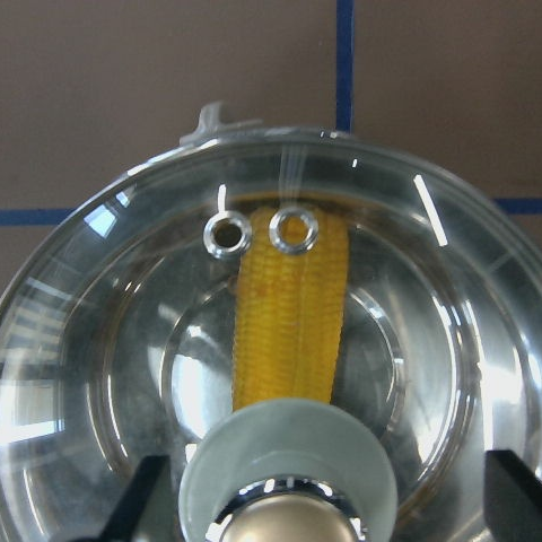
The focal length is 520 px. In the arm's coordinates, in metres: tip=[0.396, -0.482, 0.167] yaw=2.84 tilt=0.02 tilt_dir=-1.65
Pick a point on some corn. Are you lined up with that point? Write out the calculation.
Corn: pixel (290, 296)
Spot straight below the gripper: (324, 463)
Offset right in the picture ≈ -0.009 m
Offset up in the picture ≈ 0.042 m
Picture right, in the arm's axes = (cos(yaw), sin(yaw)) = (cos(2.84), sin(2.84)) = (-0.955, 0.297)
Picture up, in the arm's axes = (-sin(yaw), cos(yaw)) = (-0.297, -0.955)
Move = offset right * picture right + offset up * picture up = -0.009 * (-0.955, 0.297) + 0.042 * (-0.297, -0.955) = (-0.004, -0.043) m
Target = tip + move = (0.396, -0.482) + (-0.004, -0.043) = (0.392, -0.525) m
Length of the move = sqrt((-0.004)^2 + (-0.043)^2) = 0.043 m
Lined up (within 0.02 m)? 0.043 >= 0.02, so no
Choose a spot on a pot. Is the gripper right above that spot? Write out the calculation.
Pot: pixel (466, 356)
Spot straight below the gripper: (324, 463)
Offset right in the picture ≈ 0.077 m
Offset up in the picture ≈ 0.008 m
Picture right, in the arm's axes = (cos(yaw), sin(yaw)) = (cos(2.84), sin(2.84)) = (-0.955, 0.297)
Picture up, in the arm's axes = (-sin(yaw), cos(yaw)) = (-0.297, -0.955)
Move = offset right * picture right + offset up * picture up = 0.077 * (-0.955, 0.297) + 0.008 * (-0.297, -0.955) = (-0.076, 0.015) m
Target = tip + move = (0.396, -0.482) + (-0.076, 0.015) = (0.320, -0.467) m
Length of the move = sqrt((-0.076)^2 + 0.015^2) = 0.077 m
Lined up (within 0.02 m)? 0.077 >= 0.02, so no
